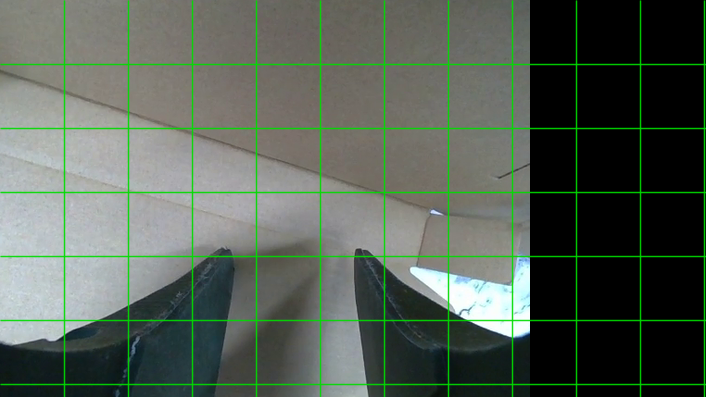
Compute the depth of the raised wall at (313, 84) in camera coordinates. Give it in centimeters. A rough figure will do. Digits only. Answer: 11
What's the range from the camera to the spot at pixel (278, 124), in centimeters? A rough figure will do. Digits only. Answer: 14
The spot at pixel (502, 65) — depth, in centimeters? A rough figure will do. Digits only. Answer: 8
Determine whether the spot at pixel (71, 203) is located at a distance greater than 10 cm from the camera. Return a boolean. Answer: true
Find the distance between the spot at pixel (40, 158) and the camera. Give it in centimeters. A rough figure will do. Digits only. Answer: 15
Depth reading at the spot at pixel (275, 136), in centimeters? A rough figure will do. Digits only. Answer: 14
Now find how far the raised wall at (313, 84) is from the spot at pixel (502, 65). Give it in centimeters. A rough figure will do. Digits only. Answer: 5
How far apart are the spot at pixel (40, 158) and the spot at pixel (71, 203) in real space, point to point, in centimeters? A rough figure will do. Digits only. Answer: 2
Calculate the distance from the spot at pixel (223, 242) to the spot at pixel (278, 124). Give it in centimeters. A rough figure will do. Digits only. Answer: 5
